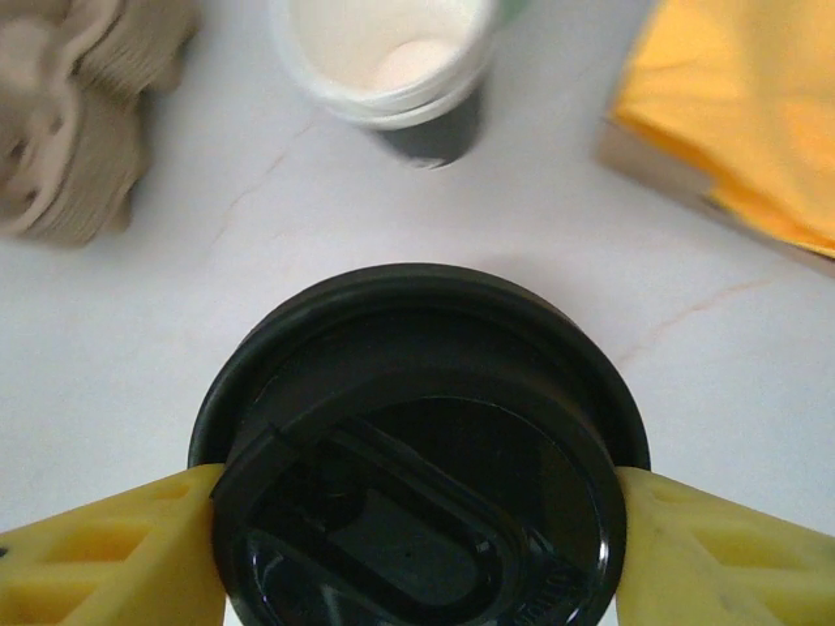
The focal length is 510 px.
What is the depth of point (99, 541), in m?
0.073
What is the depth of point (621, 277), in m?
0.298
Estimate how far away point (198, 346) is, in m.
0.353
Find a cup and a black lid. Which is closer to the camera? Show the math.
Cup: pixel (395, 68), depth ≈ 19.9 cm
Black lid: pixel (419, 429), depth ≈ 7.9 cm
Depths: 7.9 < 19.9
Answer: black lid
